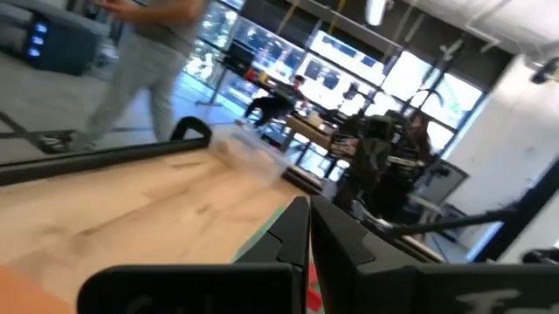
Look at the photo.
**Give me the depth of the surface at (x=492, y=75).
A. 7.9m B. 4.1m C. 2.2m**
B. 4.1m

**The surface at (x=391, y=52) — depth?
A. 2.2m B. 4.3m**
B. 4.3m

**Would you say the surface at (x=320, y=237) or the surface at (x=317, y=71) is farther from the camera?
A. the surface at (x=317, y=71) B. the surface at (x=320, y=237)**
A. the surface at (x=317, y=71)

